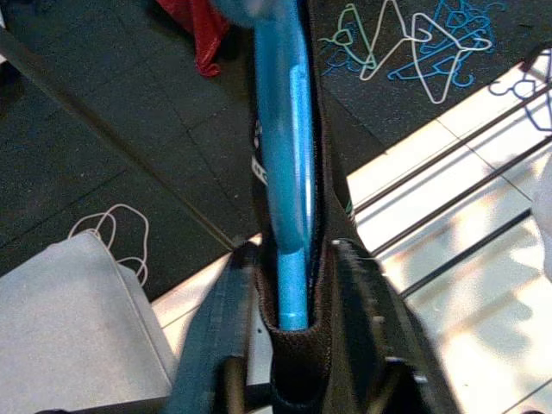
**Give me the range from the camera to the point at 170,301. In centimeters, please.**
92.7 cm

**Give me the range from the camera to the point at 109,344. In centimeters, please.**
54.1 cm

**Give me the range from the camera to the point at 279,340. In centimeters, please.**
8.2 cm

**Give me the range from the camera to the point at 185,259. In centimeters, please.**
97.8 cm

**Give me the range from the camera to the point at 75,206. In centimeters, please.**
114.5 cm

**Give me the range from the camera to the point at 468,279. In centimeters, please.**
81.6 cm

